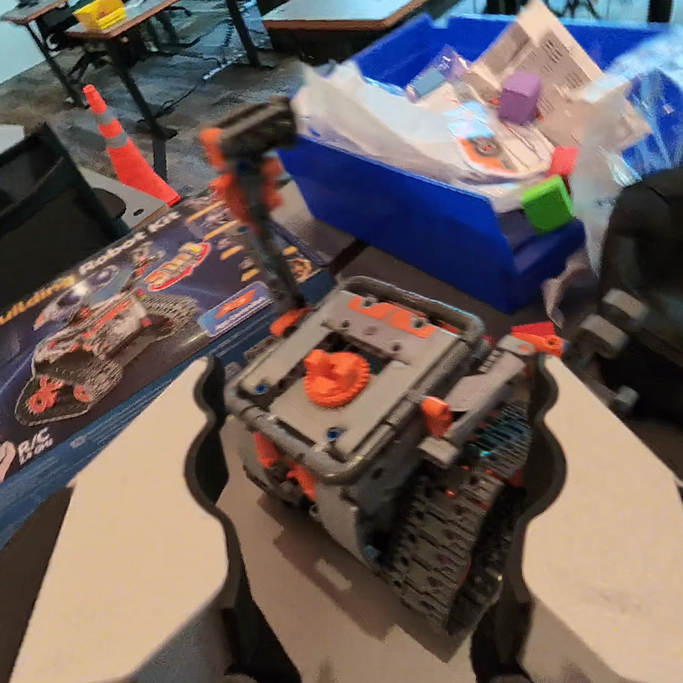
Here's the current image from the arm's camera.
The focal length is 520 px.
The distance from the camera to point (362, 222) is four hundred sixty-six millimetres.
The distance from the camera to point (556, 52) is four hundred thirty-eight millimetres.
The distance from the camera to point (0, 597) is sixty-nine millimetres.
The distance from the camera to point (439, 75) is five hundred four millimetres.
